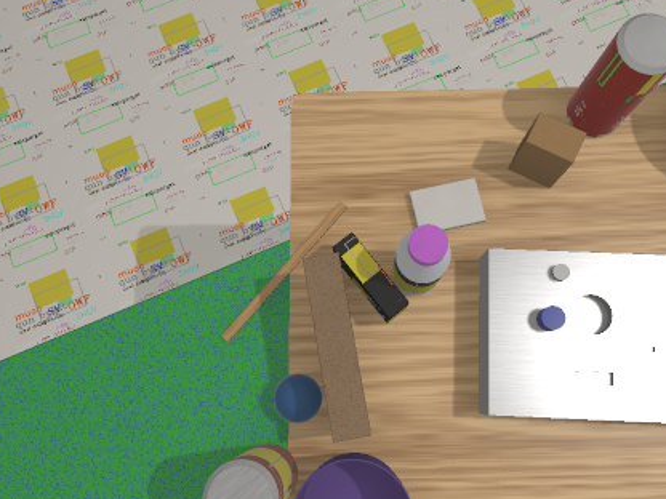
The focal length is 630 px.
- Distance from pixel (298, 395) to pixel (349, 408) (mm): 69
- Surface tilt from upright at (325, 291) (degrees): 90
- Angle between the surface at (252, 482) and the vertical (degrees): 90
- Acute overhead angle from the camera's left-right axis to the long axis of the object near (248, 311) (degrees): 49
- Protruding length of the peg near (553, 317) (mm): 16
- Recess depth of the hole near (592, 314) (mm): 12
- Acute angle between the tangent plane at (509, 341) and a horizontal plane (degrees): 0
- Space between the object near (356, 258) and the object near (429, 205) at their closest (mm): 54
